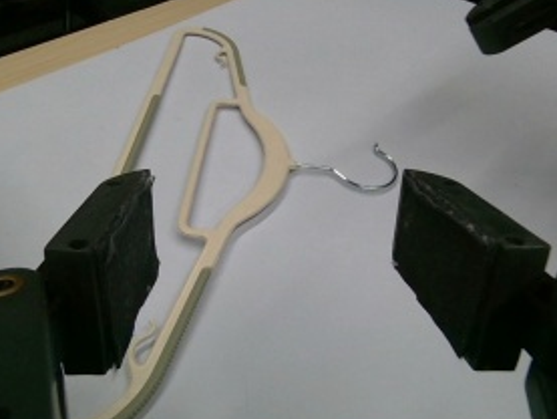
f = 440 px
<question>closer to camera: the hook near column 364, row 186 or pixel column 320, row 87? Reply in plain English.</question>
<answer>The hook near column 364, row 186 is closer to the camera.</answer>
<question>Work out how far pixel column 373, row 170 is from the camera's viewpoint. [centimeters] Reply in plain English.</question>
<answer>It's roughly 34.1 cm from the lens.</answer>
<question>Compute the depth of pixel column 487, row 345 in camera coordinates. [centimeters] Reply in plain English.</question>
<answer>The camera is 8.2 cm from pixel column 487, row 345.</answer>
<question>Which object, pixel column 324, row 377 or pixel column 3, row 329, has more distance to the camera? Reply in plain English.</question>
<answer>Pixel column 324, row 377 is the farther one.</answer>
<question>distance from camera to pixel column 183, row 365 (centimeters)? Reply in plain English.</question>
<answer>Depth: 22.6 cm.</answer>
